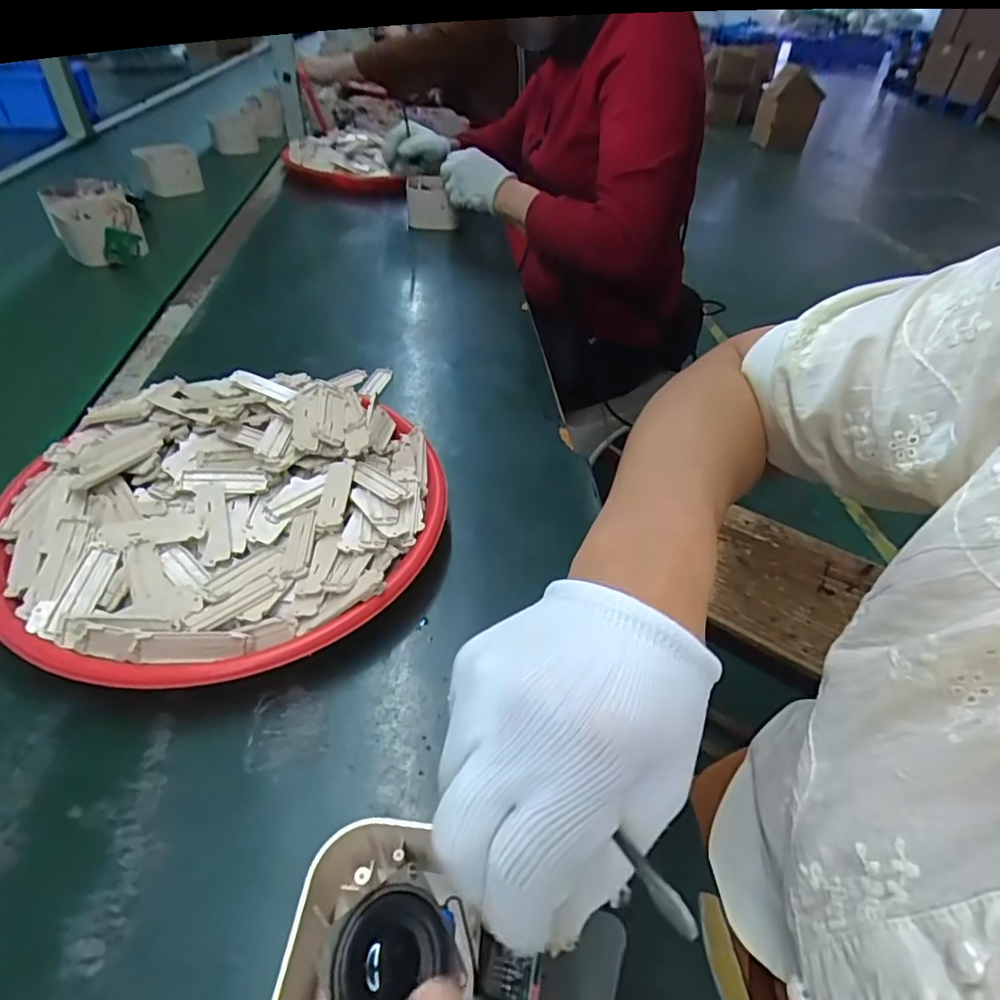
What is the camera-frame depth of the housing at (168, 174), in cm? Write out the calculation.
Edge pixels: (136, 170), (200, 170)
Actual size parallel to the image plane ~ 10.9 cm
Apparent size = 200 - 136 = 64 px
Focal length ~ 580 px
Distance = focal length * actual size / apparent size = 580 * 10.9 / 64 = 98.8 cm
